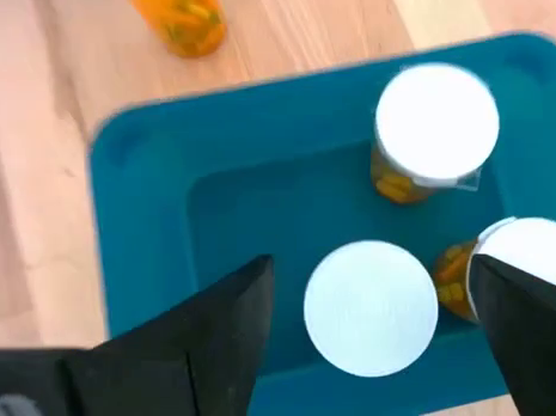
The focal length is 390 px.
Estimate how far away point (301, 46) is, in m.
0.218
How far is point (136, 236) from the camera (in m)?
0.152
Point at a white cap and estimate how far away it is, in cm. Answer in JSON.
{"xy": [371, 304], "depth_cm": 12.7}
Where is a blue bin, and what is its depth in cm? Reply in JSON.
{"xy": [230, 170], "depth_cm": 20.4}
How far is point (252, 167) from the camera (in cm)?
20.5
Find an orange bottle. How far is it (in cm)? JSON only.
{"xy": [179, 8], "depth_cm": 17.9}
